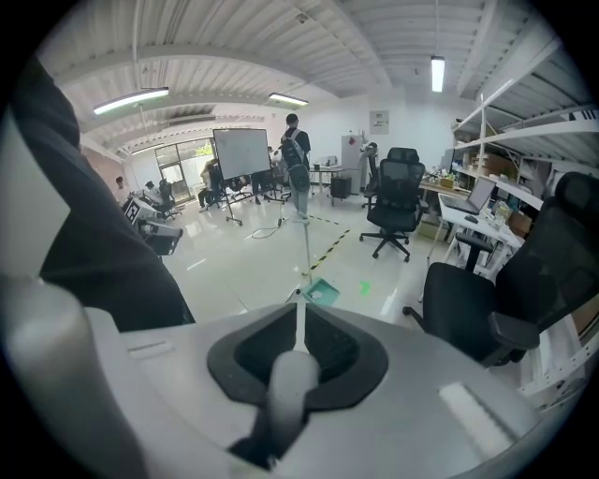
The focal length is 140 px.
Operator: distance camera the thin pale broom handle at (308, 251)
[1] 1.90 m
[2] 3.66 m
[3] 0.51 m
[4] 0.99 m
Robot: 4
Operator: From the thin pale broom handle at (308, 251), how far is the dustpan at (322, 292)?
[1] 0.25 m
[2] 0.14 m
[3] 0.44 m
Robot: 3
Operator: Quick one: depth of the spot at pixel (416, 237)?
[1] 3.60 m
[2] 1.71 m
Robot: 2
